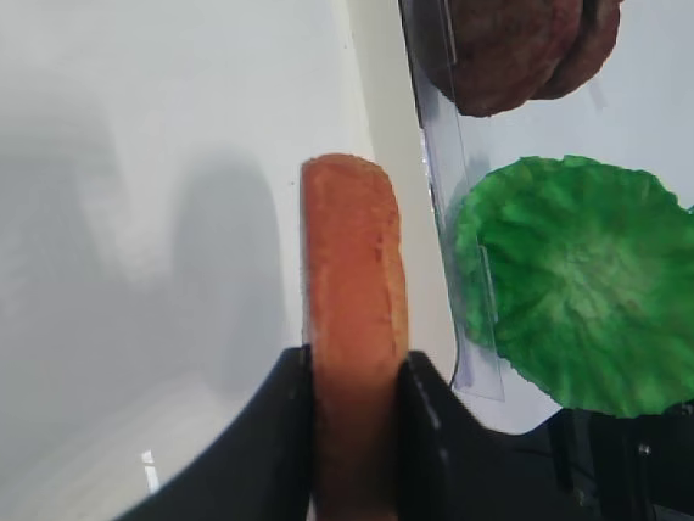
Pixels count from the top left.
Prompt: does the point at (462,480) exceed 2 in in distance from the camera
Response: Yep

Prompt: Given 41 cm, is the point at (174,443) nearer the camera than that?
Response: Yep

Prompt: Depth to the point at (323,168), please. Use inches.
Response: About 4.6 in.

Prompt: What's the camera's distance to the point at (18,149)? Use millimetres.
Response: Approximately 188 mm.

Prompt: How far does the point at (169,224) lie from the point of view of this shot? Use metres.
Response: Somewhere near 0.217 m.

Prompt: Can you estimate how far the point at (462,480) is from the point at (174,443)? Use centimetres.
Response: Somewhere around 17.1 cm.

